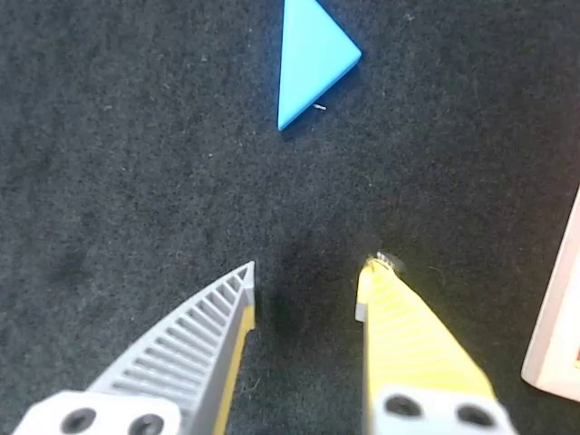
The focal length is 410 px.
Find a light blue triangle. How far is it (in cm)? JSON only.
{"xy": [313, 56], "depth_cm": 13.1}
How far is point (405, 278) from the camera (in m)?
0.14
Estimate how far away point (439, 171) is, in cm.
13.7
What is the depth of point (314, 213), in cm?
13.8
